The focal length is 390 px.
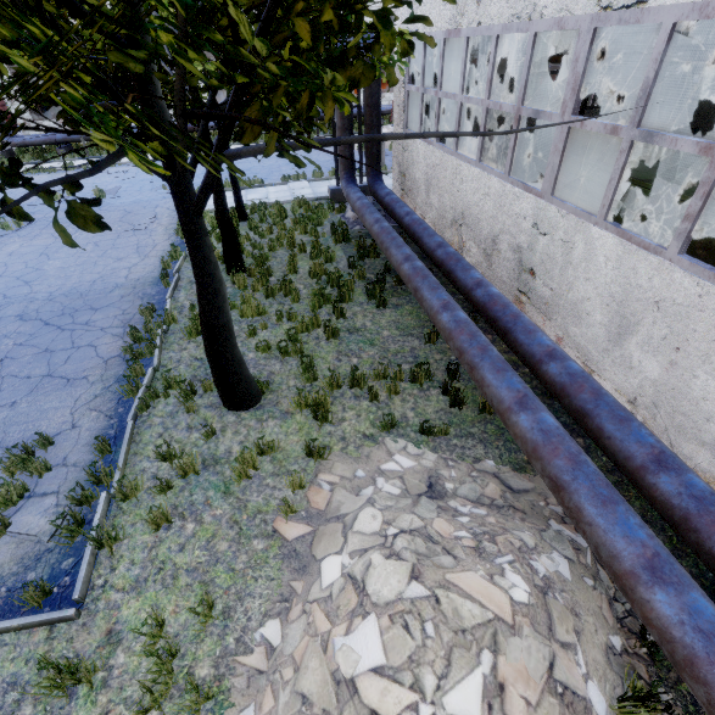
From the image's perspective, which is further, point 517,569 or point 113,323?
point 113,323

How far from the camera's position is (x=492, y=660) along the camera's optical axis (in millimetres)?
3236

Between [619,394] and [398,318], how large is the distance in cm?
466

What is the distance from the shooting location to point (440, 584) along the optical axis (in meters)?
3.70

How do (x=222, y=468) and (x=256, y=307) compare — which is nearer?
(x=222, y=468)

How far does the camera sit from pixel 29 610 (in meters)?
4.53

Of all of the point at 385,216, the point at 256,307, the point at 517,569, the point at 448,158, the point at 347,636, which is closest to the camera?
the point at 347,636

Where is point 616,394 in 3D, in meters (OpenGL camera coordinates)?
(4.07, -0.58, -6.15)

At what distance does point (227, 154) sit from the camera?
4310mm

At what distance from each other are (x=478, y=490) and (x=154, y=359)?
22.3 ft

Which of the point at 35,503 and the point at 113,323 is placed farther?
the point at 113,323

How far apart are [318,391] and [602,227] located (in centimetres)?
511

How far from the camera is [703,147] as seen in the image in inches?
176

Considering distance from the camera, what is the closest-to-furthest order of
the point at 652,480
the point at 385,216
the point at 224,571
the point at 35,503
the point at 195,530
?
the point at 652,480 → the point at 224,571 → the point at 195,530 → the point at 35,503 → the point at 385,216

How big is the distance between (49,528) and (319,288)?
708cm

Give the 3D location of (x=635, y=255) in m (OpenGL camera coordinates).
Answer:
(3.83, 1.40, -5.47)

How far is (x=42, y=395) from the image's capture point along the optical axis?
7610 mm

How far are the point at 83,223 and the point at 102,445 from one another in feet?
14.0

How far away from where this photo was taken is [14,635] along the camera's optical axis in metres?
4.34

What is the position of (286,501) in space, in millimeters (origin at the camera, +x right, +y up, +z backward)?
(-951, -1936, -5168)

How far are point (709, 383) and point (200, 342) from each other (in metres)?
8.83

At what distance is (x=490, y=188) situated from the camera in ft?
28.7

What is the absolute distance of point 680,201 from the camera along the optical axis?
589cm
